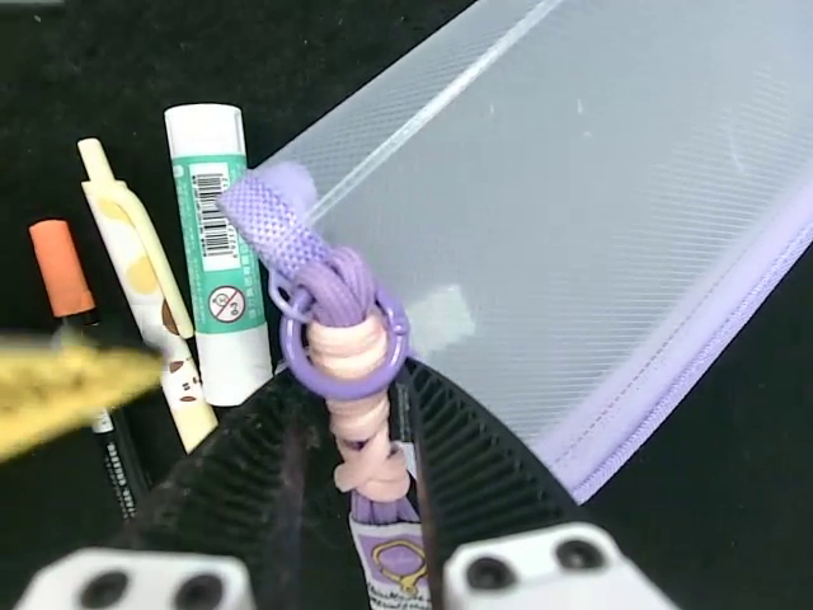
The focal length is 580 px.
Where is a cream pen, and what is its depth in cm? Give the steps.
Position in the image: (122, 221)
Opposite edges: (127, 299), (174, 281)
Span in the image = √((174 - 127)² + (299 - 281)²) = 50 px
Actual span ≈ 1.4 cm
Distance = focal length · actual span / span in the image = 580 · 1.4 / 50 = 16.2 cm
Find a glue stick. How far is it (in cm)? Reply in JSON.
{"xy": [205, 132], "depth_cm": 15.6}
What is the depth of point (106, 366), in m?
0.085
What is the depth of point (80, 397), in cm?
8.2
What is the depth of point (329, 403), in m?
0.097
